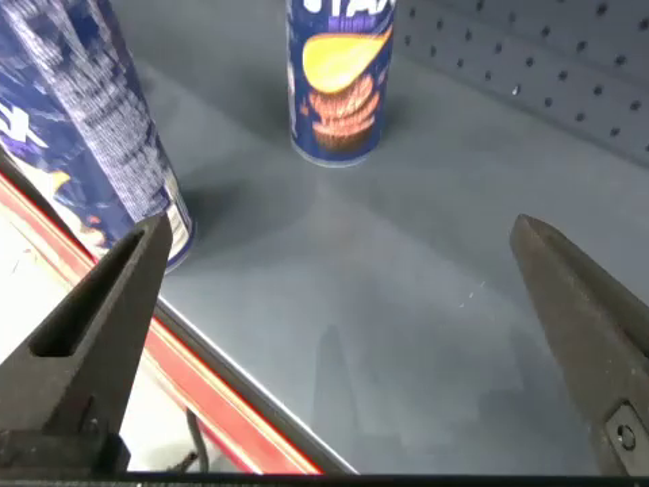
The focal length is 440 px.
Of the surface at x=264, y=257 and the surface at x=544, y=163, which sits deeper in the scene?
surface at x=544, y=163
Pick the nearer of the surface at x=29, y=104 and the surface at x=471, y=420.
surface at x=29, y=104
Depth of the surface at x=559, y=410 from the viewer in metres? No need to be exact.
0.22
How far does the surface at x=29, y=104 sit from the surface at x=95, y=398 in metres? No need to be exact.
0.11
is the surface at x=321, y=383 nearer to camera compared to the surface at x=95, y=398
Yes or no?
No
